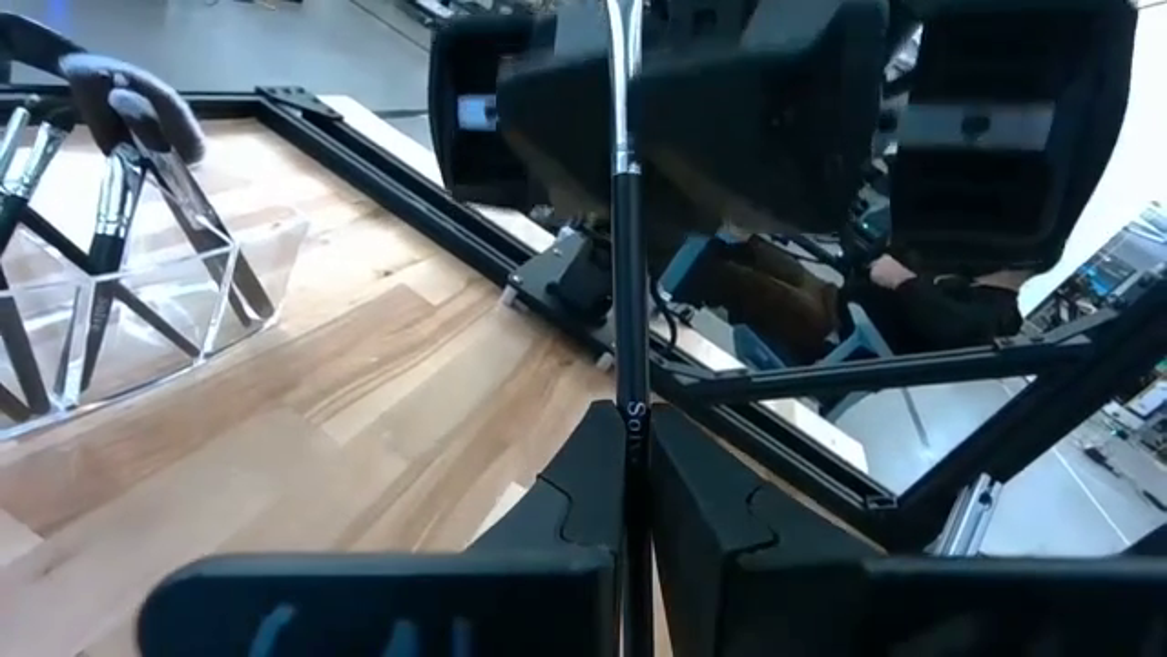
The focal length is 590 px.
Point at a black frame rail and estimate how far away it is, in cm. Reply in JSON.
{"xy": [1080, 367], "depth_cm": 43.7}
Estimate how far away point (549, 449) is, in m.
0.412
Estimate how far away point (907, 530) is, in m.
0.523
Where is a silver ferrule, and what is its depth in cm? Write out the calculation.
Pixel: (119, 198)
Opposite edges: (111, 235), (129, 147)
Span in pixels = sqrt((129 - 111)**2 + (235 - 147)**2) = 90 px
Real span ~ 4.1 cm
Depth = focal length * real span / span in pixels = 590 * 4.1 / 90 = 26.9 cm
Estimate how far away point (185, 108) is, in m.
0.283
